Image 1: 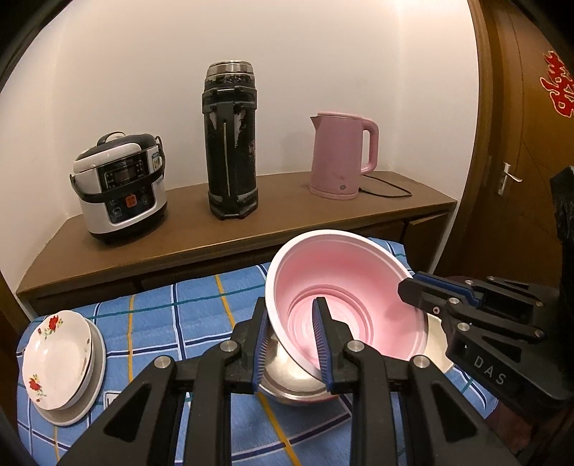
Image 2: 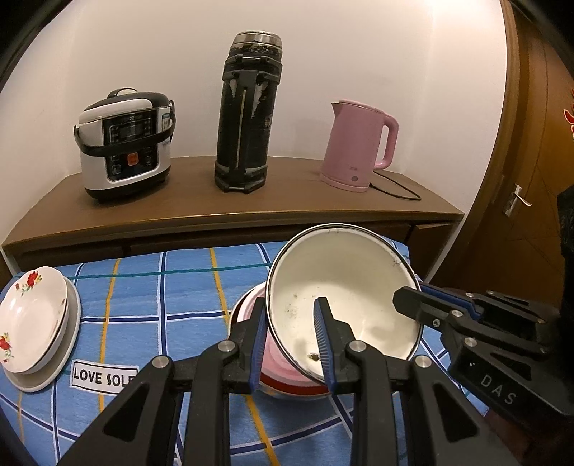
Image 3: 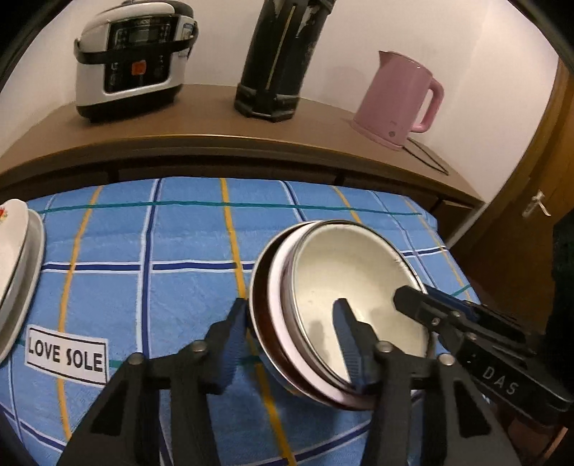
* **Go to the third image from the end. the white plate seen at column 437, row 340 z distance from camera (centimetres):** 23
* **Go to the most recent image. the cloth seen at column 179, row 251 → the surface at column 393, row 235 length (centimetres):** 26
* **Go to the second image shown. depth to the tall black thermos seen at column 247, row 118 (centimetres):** 33
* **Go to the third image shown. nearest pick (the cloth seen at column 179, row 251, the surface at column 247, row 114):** cloth seen at column 179, row 251
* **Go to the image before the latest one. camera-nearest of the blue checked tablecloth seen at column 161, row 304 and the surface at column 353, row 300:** surface at column 353, row 300
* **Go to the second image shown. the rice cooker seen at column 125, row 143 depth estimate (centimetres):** 27
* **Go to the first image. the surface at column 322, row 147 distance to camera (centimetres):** 53
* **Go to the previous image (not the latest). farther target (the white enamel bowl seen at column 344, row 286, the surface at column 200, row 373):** white enamel bowl seen at column 344, row 286
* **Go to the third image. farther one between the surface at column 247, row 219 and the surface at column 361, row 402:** surface at column 247, row 219
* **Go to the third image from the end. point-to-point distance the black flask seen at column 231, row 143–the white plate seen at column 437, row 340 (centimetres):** 46
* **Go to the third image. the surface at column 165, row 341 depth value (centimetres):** 12
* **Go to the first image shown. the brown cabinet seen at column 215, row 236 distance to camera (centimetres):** 39
